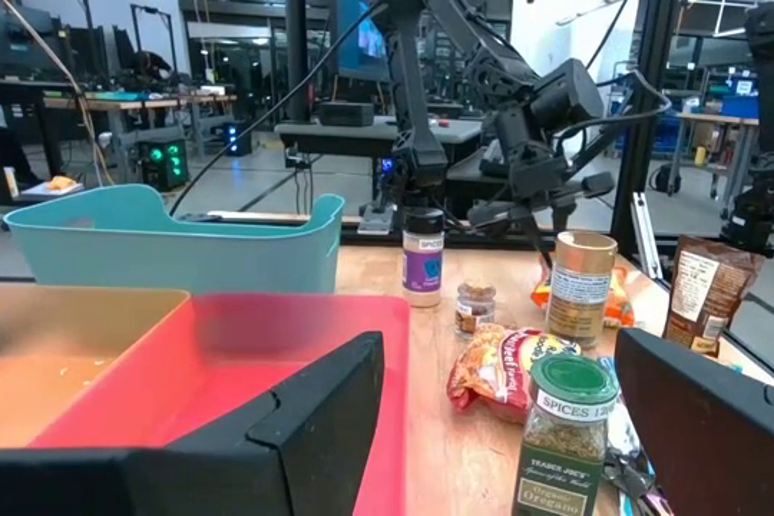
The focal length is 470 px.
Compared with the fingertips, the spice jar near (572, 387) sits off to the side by 4.6 cm to the right.
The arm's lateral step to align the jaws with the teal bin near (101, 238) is 29.6 cm to the left.
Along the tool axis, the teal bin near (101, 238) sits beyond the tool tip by 25.7 cm.
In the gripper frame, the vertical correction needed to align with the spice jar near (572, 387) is 7.5 cm down.
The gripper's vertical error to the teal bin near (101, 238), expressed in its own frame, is 5.3 cm down.
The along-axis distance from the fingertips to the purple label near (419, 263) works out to 40.2 cm.
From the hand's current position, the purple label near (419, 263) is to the left.
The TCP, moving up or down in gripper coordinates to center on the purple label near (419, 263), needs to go 12.6 cm down.
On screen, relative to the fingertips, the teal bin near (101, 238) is higher.
